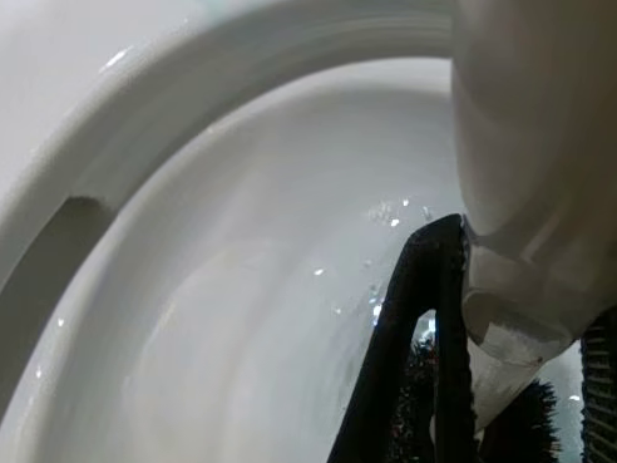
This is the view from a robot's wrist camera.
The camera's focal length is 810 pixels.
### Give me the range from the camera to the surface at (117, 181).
0.335 metres

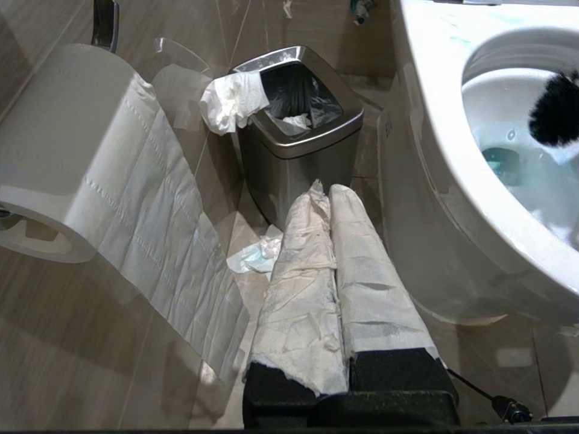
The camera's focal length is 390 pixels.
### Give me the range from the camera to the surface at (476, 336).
0.798 metres

